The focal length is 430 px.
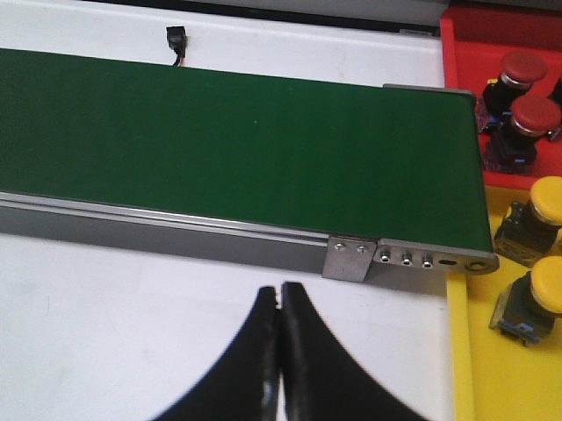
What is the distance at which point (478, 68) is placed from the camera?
1.601 ft

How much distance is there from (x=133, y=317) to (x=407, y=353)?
0.691 ft

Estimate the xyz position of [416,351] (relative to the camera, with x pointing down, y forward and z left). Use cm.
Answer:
(11.2, 32.3, -10.3)

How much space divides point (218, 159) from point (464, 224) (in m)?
0.184

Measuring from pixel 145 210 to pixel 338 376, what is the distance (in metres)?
0.260

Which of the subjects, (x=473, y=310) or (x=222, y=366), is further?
(x=473, y=310)

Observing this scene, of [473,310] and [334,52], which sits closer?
[473,310]

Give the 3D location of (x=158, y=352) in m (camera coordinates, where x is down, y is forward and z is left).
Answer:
(0.113, 0.324, 0.089)

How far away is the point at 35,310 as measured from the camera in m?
0.342

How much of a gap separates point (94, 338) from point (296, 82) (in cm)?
26.2

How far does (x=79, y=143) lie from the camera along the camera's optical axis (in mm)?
340

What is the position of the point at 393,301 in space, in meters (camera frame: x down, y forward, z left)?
(0.080, 0.343, -0.091)

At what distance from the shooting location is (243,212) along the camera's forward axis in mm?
307

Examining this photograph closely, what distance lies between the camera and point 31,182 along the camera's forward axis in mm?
320

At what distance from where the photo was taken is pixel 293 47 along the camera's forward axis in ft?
1.670

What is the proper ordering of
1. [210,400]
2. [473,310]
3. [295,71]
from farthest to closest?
[295,71], [473,310], [210,400]

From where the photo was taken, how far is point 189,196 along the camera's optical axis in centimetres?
31.4

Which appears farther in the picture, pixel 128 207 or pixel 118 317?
pixel 118 317

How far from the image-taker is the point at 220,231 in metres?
0.312

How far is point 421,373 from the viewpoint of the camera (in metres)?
0.315

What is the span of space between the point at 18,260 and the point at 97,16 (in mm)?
329

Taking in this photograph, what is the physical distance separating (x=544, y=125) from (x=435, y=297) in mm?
159

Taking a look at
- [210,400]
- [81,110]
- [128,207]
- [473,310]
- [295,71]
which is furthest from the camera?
[295,71]
